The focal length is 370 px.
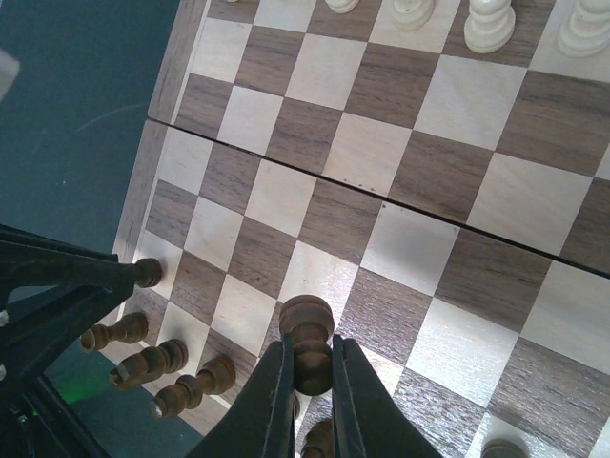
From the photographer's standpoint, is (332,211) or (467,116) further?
(332,211)

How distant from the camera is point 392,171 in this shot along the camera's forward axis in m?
0.148

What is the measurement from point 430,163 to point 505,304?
0.057 meters

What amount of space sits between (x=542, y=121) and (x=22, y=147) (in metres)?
0.374

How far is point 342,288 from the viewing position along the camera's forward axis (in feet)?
0.515

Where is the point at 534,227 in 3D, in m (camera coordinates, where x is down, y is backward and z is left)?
(-0.001, -0.126, -0.079)

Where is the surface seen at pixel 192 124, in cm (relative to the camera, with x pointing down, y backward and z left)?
(-5.6, -19.6, 5.7)

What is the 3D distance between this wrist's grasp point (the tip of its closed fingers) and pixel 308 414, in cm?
8.3

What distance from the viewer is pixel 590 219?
0.391ft

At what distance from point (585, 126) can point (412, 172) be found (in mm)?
57

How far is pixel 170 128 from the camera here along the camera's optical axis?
0.202 m

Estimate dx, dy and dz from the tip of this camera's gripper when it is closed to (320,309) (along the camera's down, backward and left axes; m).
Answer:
(-0.011, -0.010, -0.003)

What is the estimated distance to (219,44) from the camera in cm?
18.9

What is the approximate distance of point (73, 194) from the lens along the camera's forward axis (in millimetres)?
281

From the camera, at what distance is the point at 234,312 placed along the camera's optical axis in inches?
7.16

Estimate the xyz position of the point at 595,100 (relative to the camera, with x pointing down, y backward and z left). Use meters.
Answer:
(-0.042, -0.119, -0.095)

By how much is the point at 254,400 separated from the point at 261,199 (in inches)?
4.77

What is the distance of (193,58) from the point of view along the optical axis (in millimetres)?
196

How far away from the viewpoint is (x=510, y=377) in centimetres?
12.9

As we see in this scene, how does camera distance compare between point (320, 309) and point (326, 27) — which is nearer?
point (320, 309)

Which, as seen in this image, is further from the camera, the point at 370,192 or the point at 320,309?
the point at 370,192

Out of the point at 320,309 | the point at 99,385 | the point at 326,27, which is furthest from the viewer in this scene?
the point at 99,385

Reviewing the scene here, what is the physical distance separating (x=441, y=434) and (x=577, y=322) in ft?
0.204

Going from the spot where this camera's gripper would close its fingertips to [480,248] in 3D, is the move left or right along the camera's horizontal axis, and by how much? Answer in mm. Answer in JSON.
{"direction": "right", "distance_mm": 62}

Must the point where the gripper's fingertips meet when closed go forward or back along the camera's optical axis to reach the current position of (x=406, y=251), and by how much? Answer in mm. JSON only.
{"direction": "forward", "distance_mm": 50}

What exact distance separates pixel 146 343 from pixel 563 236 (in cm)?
20.4

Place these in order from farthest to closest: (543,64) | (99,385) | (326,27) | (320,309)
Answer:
(99,385)
(326,27)
(543,64)
(320,309)
